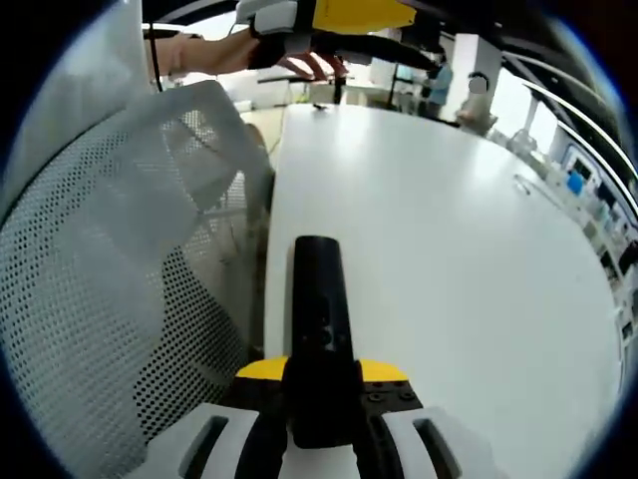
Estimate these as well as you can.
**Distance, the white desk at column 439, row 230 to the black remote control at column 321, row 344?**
From the white desk at column 439, row 230 to the black remote control at column 321, row 344 it is 180 mm.

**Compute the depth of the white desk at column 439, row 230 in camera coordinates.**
The camera's distance to the white desk at column 439, row 230 comes out to 205 mm.

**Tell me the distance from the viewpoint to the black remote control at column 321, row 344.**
In camera coordinates, the black remote control at column 321, row 344 has a depth of 110 mm.

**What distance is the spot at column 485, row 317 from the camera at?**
Seen from the camera, the spot at column 485, row 317 lies at a depth of 141 mm.

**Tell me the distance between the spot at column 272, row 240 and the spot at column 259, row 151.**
The segment joining the spot at column 272, row 240 and the spot at column 259, row 151 has a length of 137 mm.

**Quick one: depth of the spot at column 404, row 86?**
In camera coordinates, the spot at column 404, row 86 has a depth of 1426 mm.

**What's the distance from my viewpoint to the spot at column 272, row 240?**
The range from the camera to the spot at column 272, row 240 is 185 mm.

